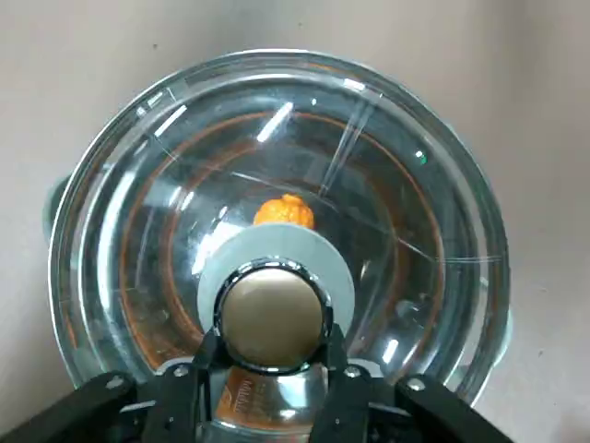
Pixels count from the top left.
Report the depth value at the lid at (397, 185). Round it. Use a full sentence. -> The photo places the lid at (397, 185) at a depth of 21 centimeters.
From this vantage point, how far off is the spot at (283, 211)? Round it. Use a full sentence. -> The estimated depth of the spot at (283, 211) from the camera is 23 centimeters.
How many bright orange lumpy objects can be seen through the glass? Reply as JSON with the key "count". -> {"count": 1}
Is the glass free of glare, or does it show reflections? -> It shows several bright reflections.
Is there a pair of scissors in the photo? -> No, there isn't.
